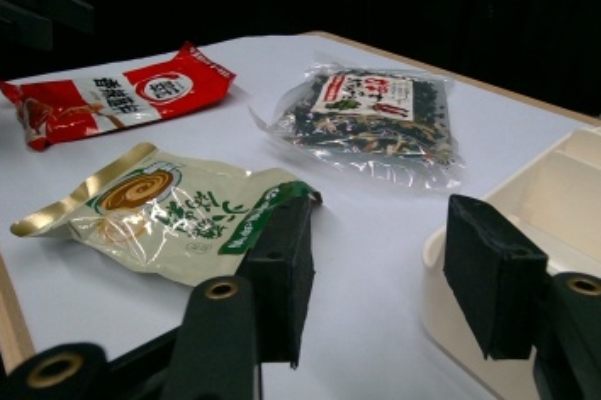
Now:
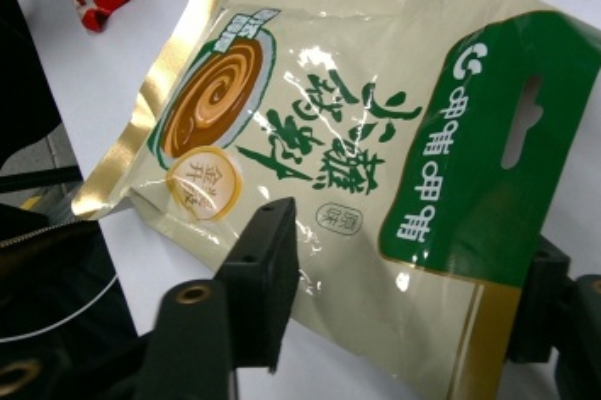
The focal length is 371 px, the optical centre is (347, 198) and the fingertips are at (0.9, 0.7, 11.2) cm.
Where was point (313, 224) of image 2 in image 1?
[185, 249]
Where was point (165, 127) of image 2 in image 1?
[103, 197]
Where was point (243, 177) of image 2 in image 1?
[149, 225]
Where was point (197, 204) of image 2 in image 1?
[116, 232]
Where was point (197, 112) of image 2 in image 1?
[127, 194]
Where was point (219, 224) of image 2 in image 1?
[127, 244]
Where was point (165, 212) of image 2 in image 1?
[84, 239]
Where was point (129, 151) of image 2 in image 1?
[75, 202]
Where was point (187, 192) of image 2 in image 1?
[110, 226]
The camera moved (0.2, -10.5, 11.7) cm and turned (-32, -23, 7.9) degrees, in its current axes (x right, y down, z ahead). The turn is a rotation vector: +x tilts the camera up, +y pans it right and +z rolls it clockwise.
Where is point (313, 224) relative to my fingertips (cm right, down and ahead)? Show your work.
Same point in image 1: (185, 249)
Lens distortion: small
Corrected for the turn = (185, 249) rotated by (32, 23, -7.9) degrees = (334, 46)
Parallax in y = 46 - 224 = -178 px
Pixels from centre = 46 - 198 = -152 px
Depth = (focal length * move down - pixels from centre * move ahead) / parallax = (371 * (-10.5) - (-152) * 11.7) / (-178) = (-3895.5 - (-1778.4)) / (-178) = -2117.1 / (-178) = 11.9 cm
Right of the camera = (x - centre x) * depth / focal length = (313 - 347) * 11.9 / 371 = -1.1 cm
Down from the camera = (y - centre y) * depth / focal length = (224 - 198) * 11.9 / 371 = 0.8 cm
From the fingertips = (right, down, depth) - fingertips = (-1.1, 0.8, 11.9) - (0.9, 0.7, 11.2) = (-2.0, 0.1, 0.7) cm
Between the fingers? maybe
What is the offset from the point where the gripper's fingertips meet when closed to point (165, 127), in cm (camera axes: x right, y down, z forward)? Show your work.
Same point in image 1: (103, 197)
Lens distortion: small
Corrected for the turn = (103, 197) rotated by (32, 23, -7.9) degrees = (251, 9)
Parallax in y = 9 - 127 = -118 px
Pixels from centre = 9 - 198 = -189 px
Depth = (focal length * move down - pixels from centre * move ahead) / parallax = (371 * (-10.5) - (-189) * 11.7) / (-118) = (-3895.5 - (-2211.3)) / (-118) = -1684.2 / (-118) = 14.3 cm
Right of the camera = (x - centre x) * depth / focal length = (165 - 347) * 14.3 / 371 = -7.0 cm
Down from the camera = (y - centre y) * depth / focal length = (127 - 198) * 14.3 / 371 = -2.7 cm
From the fingertips = (right, down, depth) - fingertips = (-7.0, -2.7, 14.3) - (0.9, 0.7, 11.2) = (-7.9, -3.4, 3.1) cm
Between the fingers? no
